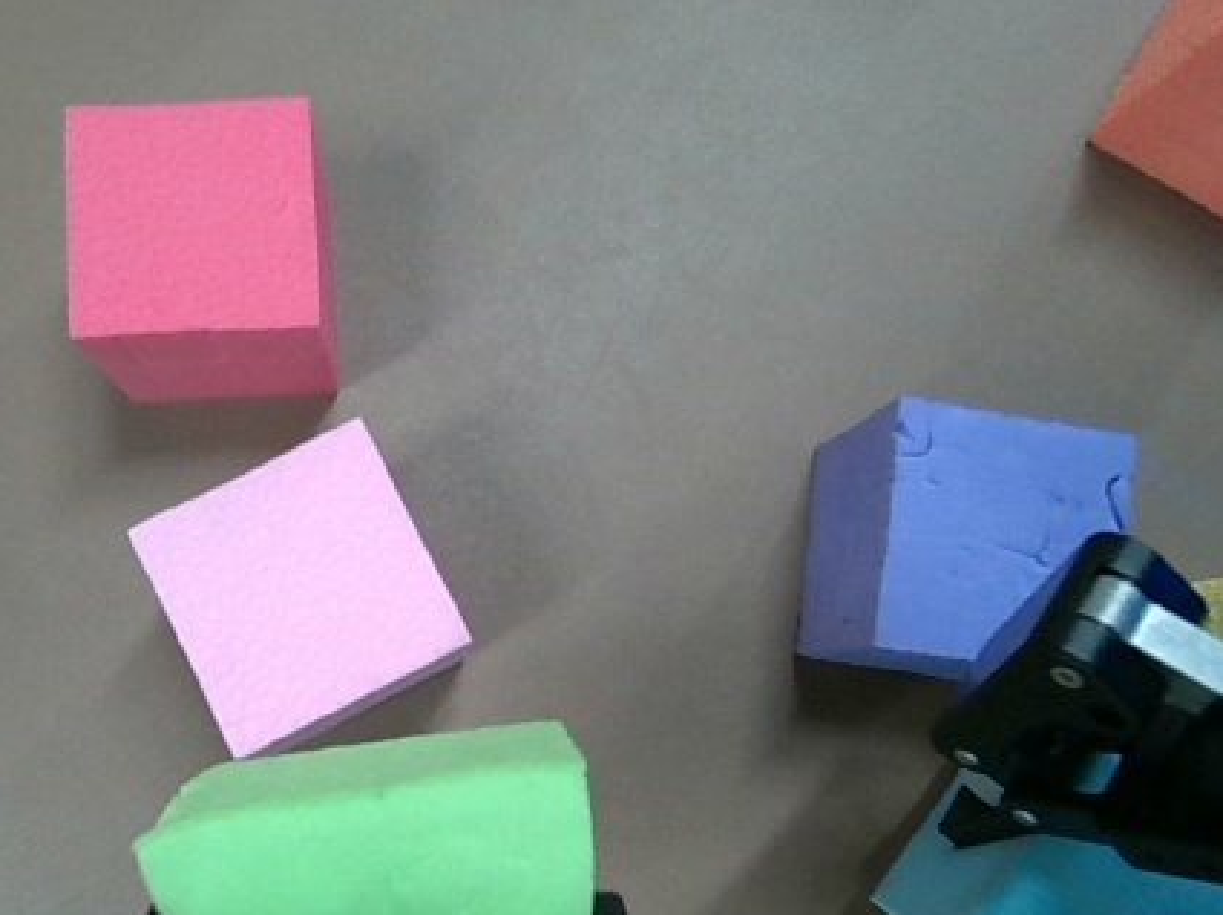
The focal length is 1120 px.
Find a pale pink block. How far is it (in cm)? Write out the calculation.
Location: (300, 591)
Opposite edges: (245, 475), (358, 708)
Apparent size = √((358 − 245)² + (708 − 475)²) = 259 px
Physical size ≈ 6.0 cm
Depth = focal length × physical size ÷ apparent size = 1120 × 6.0 ÷ 259 = 25.9 cm
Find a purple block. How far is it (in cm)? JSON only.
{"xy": [948, 510], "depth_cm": 26.5}
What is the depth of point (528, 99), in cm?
34.1
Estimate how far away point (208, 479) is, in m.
0.321
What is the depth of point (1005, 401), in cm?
33.2
